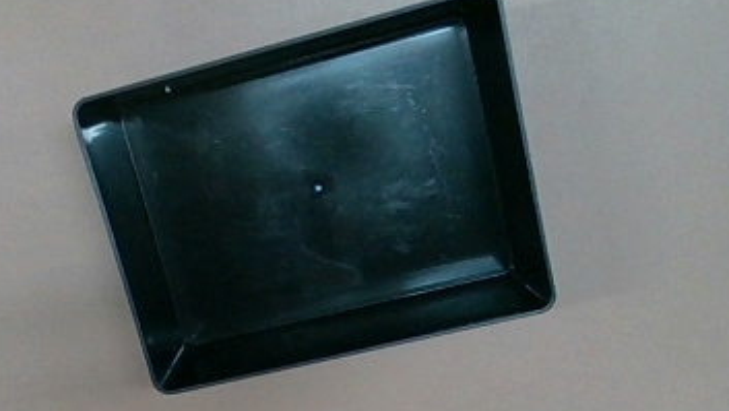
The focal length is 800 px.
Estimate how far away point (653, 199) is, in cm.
66.2
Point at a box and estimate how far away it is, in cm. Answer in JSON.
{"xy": [314, 215], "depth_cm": 69.9}
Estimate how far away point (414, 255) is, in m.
0.698
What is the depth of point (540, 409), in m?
0.718
